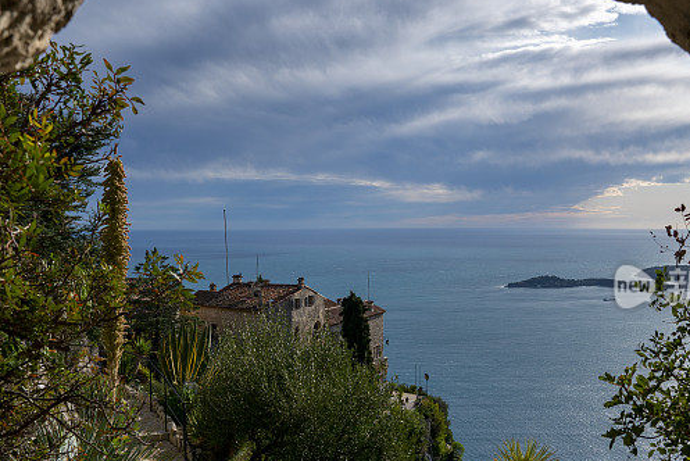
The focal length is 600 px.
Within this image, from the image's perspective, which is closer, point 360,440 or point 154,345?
point 360,440

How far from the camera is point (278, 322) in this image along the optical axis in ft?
45.8

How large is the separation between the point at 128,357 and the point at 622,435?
45.0 ft

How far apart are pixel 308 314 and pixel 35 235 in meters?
23.9

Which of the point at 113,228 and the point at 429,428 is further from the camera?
the point at 429,428

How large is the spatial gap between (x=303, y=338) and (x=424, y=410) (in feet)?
50.2

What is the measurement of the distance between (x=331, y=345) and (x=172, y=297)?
9.61 meters

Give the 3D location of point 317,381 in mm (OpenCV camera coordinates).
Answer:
(-548, 3018, 11700)

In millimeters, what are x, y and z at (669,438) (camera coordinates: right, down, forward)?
(2111, 1350, 3704)

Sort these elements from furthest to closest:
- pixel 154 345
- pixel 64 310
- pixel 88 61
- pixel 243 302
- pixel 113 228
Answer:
1. pixel 243 302
2. pixel 154 345
3. pixel 113 228
4. pixel 88 61
5. pixel 64 310

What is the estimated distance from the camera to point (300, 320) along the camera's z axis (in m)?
25.8

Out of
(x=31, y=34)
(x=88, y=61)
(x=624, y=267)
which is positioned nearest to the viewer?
(x=31, y=34)

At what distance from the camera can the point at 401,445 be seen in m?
11.7

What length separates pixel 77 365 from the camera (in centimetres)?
437

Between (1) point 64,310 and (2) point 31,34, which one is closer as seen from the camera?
(2) point 31,34

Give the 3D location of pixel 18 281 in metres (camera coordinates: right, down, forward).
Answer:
(-1.54, 0.25, 2.88)

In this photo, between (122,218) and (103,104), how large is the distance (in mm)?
5396

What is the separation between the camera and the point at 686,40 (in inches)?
66.0

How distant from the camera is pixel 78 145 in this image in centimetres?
459

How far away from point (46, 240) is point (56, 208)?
3.55m

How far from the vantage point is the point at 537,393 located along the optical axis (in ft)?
143

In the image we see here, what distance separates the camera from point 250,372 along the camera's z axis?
1186 centimetres

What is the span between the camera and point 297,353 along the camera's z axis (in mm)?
12616
